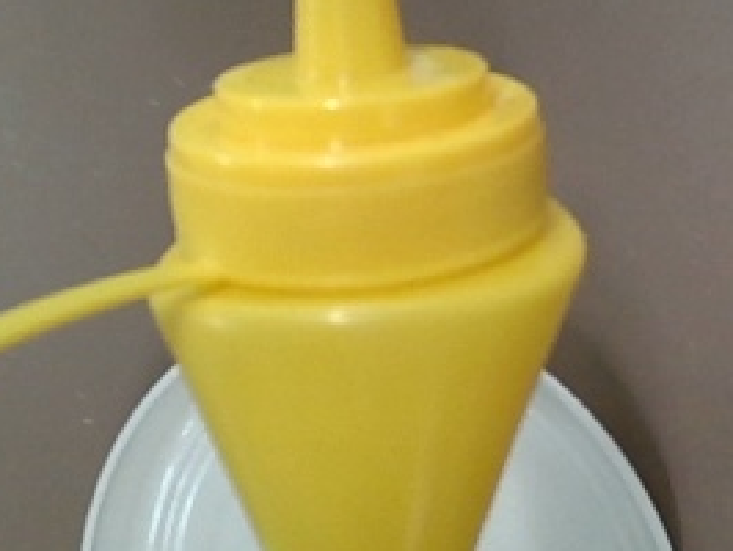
For the spot at (20,400) and the spot at (563,97), which is farther from the camera?

The spot at (20,400)

what's the real distance the yellow squeeze bottle located at (367,370) to the spot at (28,494)
[cm]

~34.4 cm

Is the spot at (613,312) less than 12 cm away from where the picture was taken? Answer yes or no.

No

